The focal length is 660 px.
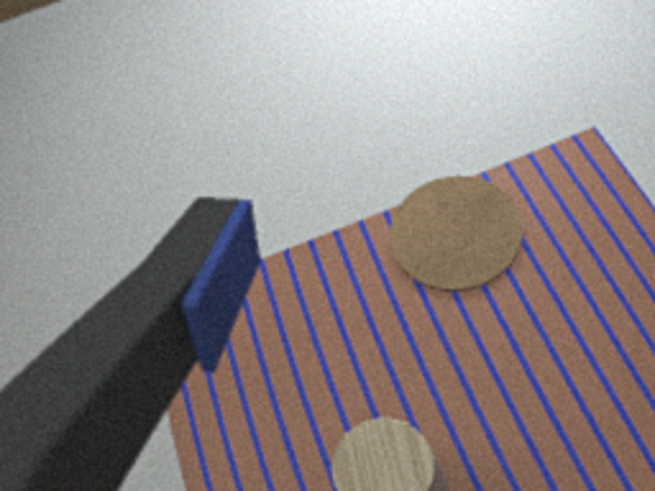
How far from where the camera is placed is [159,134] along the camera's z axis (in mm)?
597

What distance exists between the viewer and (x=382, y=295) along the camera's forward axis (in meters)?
0.460

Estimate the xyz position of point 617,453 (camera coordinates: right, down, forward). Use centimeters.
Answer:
(17.2, 13.4, 36.3)

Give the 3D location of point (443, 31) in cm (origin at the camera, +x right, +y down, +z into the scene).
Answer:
(10.7, -20.0, 58.3)

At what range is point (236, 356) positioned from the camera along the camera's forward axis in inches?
18.20

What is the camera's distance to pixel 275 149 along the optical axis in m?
0.553

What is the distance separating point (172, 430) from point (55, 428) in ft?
1.316

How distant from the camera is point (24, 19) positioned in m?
0.778

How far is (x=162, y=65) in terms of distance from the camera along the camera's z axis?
2.134ft

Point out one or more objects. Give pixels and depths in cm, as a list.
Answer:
- cylinder (390, 474): 32.2 cm
- coaster (456, 233): 46.6 cm

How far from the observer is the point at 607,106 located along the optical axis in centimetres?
49.6

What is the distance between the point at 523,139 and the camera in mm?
499
